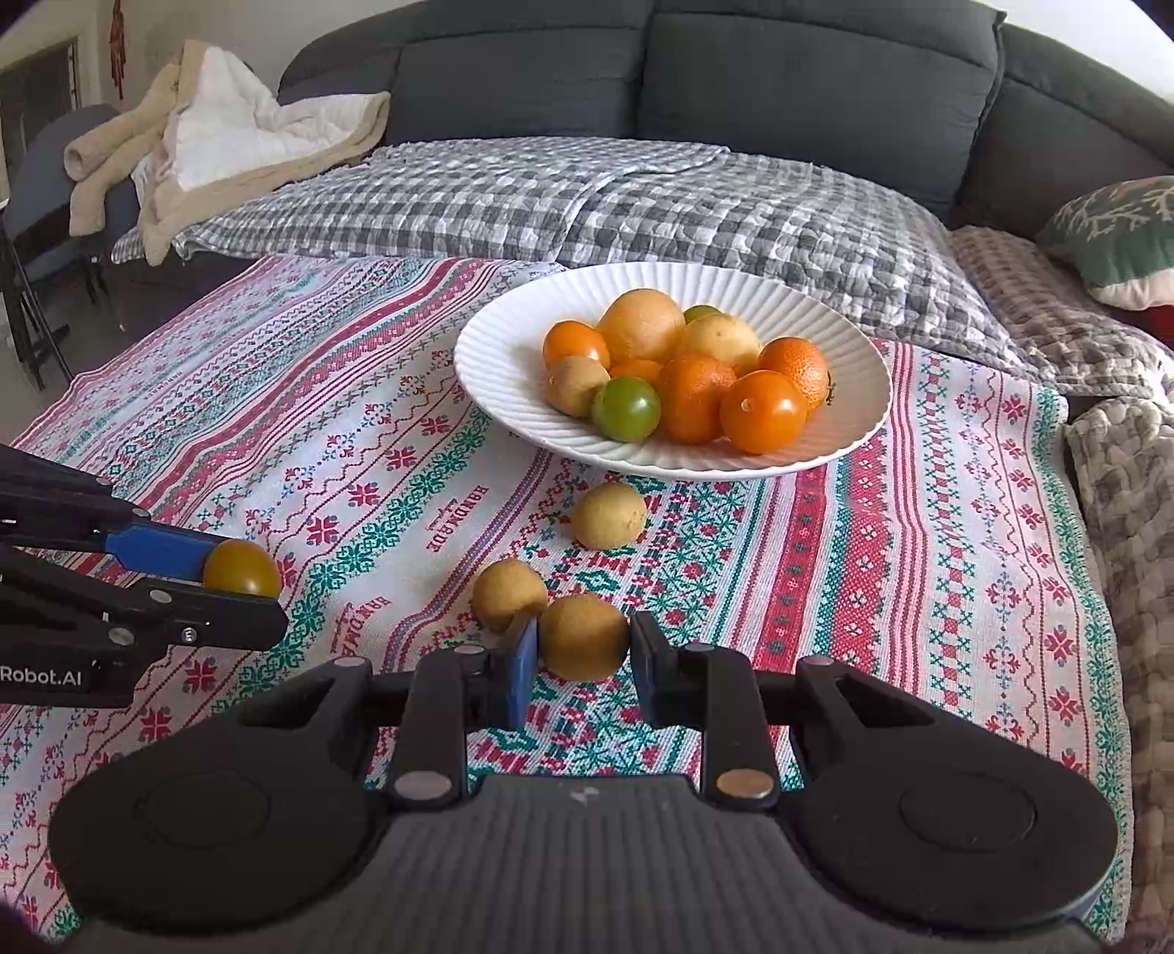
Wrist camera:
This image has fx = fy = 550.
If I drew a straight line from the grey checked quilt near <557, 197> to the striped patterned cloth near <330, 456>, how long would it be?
12.0 in
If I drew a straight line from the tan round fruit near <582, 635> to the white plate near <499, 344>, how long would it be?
7.0 in
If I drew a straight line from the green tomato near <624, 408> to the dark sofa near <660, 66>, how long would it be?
34.3 in
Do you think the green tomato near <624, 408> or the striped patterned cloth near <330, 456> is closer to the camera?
the green tomato
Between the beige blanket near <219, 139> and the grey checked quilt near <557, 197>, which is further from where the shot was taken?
the beige blanket
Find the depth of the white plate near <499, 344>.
10.5 in
